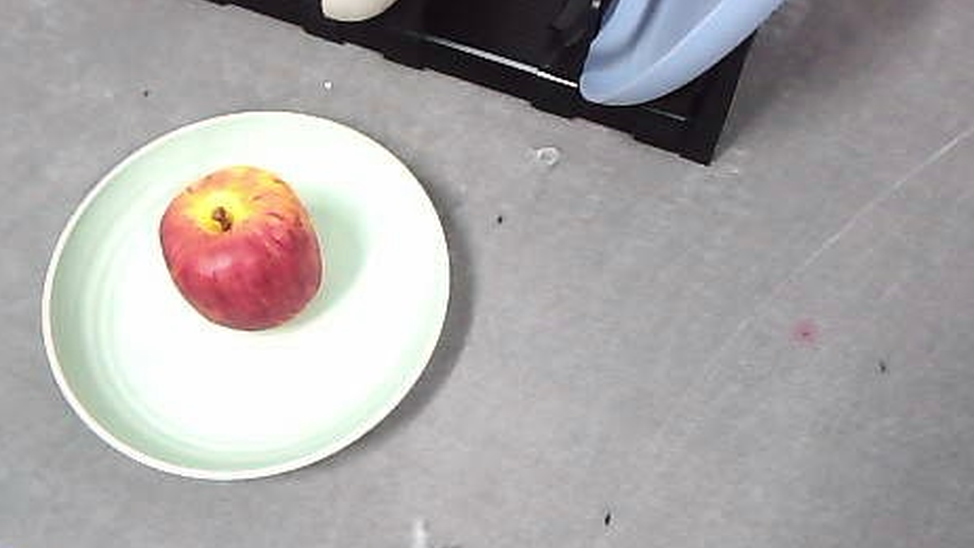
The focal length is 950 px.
Centered and lined up on top of the apple, would the plate at pixel (x=201, y=399) extend past both ends of it? yes
Would making a life-size cutout of the apple as large as the plate at pixel (x=201, y=399) really is require scaling it down? no
The apple never gets reached by a sideways scan starting at the image centre if the scan goes which way, right or left? right
